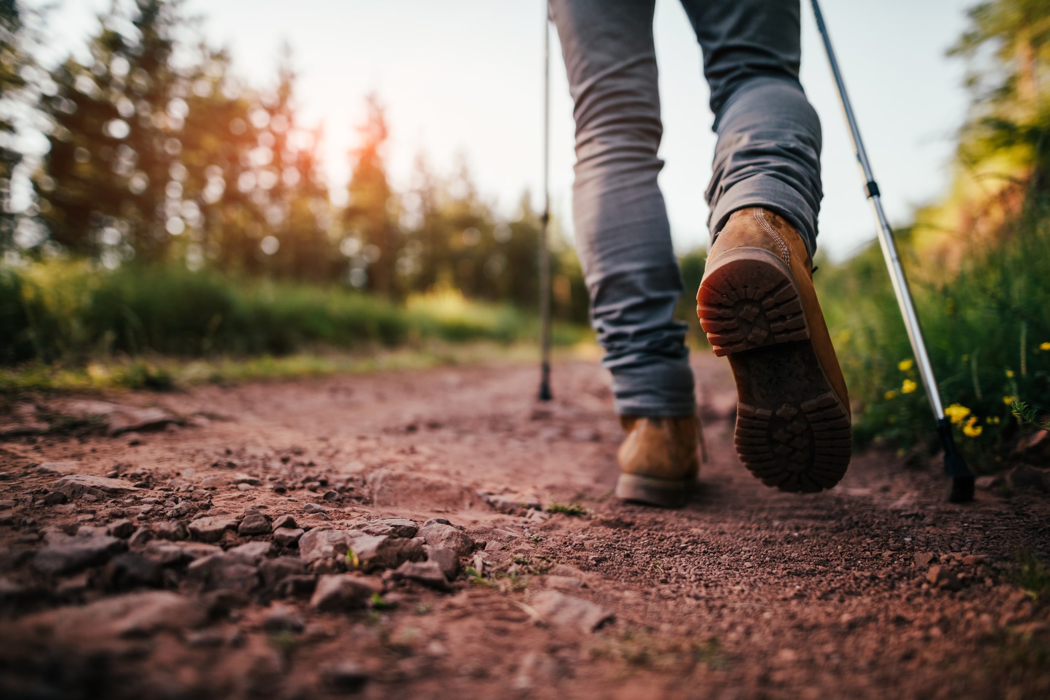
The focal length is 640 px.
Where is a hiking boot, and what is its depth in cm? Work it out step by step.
Pixel: (776, 353)
Endpoints: (740, 210), (810, 489)
Size in pixels = √((810 − 740)² + (489 − 210)²) = 288 px
Actual size ≈ 27.4 cm
Distance from the camera = focal length × actual size ÷ size in pixels = 640 × 27.4 ÷ 288 = 60.9 cm
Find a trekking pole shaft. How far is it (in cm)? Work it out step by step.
Pixel: (546, 221)
Endpoints: (543, 400), (546, 13)
Size in pixels = √((546 − 543)² + (400 − 13)²) = 387 px
Actual size ≈ 90.4 cm
Distance from the camera = focal length × actual size ÷ size in pixels = 640 × 90.4 ÷ 387 = 149.5 cm
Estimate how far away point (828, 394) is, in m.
0.593
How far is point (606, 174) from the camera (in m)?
0.771
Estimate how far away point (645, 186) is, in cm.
76.2
